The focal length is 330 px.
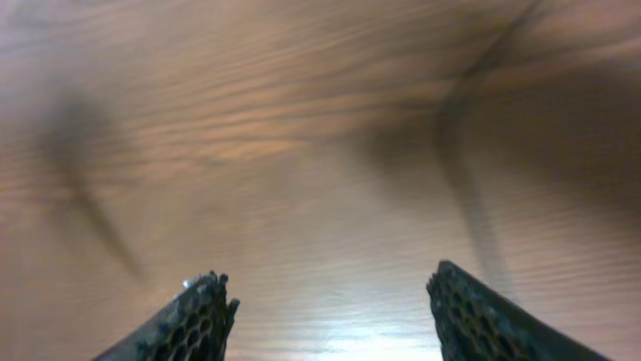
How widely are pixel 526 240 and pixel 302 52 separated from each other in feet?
0.711

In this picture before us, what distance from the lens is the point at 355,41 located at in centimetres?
26.2

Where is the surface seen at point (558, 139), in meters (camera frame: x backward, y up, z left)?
(-0.208, 0.025, -0.156)

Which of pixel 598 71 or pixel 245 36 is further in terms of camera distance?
pixel 245 36

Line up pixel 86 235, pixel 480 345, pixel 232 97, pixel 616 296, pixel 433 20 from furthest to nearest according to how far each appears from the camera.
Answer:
1. pixel 86 235
2. pixel 232 97
3. pixel 433 20
4. pixel 616 296
5. pixel 480 345

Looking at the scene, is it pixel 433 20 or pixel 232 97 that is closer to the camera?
pixel 433 20

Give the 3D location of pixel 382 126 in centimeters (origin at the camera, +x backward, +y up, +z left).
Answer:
(-24.4, 3.9, -4.8)

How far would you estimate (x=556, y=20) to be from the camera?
221 mm

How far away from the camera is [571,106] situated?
209mm

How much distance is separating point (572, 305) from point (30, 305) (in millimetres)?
454

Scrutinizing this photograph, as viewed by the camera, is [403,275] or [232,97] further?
[232,97]

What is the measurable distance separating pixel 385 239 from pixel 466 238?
53mm

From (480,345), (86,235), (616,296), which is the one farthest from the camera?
(86,235)

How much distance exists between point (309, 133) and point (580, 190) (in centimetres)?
18.4

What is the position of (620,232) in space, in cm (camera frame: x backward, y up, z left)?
(-19.0, -3.1, -17.9)

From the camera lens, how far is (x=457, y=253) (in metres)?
0.214

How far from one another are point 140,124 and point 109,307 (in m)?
0.170

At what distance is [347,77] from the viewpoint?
25.9 centimetres

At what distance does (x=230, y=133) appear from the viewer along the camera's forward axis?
0.925ft

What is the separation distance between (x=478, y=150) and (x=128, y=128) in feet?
1.025

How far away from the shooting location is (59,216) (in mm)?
326

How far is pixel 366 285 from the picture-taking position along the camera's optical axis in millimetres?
228

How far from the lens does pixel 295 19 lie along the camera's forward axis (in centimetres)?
28.2
